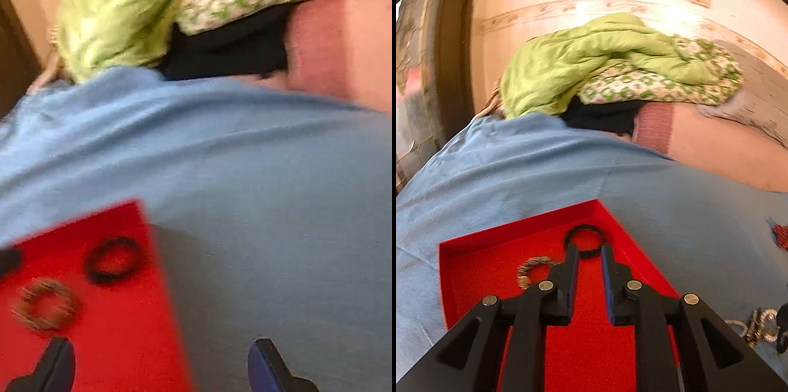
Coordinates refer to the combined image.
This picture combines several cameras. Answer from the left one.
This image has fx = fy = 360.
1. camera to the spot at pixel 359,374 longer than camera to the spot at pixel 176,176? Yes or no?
no
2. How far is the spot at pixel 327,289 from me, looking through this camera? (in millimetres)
267 mm
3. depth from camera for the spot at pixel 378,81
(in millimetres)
466 mm
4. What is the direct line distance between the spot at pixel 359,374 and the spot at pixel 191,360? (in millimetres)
123 mm
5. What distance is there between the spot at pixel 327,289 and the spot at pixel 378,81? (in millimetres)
356 mm
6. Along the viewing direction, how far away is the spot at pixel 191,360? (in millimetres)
244 mm
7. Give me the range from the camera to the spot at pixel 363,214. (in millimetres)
321 mm
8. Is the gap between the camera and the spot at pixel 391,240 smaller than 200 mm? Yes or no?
no
